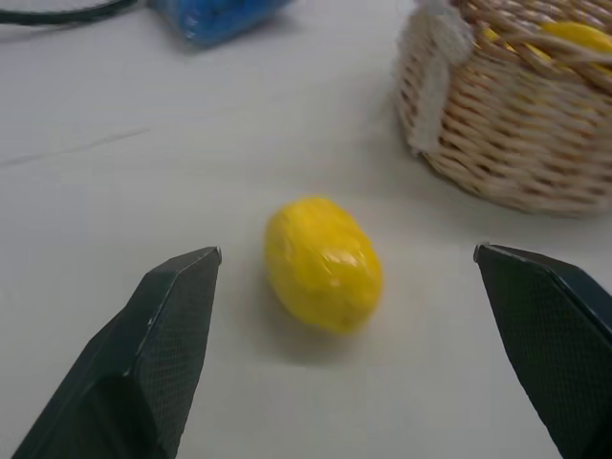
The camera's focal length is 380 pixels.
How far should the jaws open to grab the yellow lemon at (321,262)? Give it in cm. My estimate is 4.8 centimetres.
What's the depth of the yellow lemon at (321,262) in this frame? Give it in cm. Approximately 15.8 centimetres.
